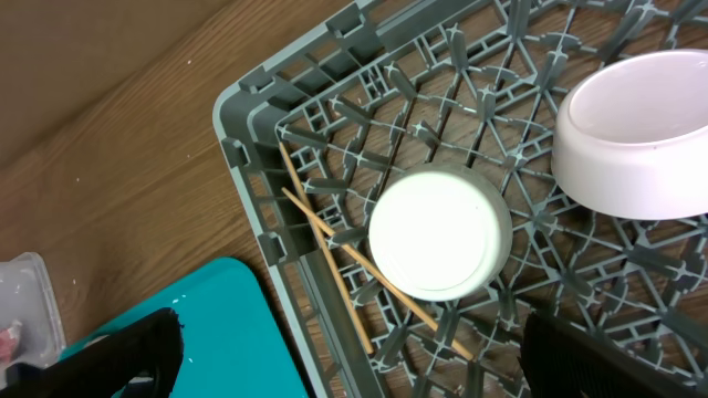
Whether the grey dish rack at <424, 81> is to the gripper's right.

yes

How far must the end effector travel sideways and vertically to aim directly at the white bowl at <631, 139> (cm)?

16.3 cm to the right, 1.6 cm up

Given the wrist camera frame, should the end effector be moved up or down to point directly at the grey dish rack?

up

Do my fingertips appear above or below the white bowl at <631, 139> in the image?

below

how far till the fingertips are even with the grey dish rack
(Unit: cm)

30.3 cm

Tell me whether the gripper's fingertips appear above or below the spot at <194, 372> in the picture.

above

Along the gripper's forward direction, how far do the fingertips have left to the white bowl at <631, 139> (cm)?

13.2 cm

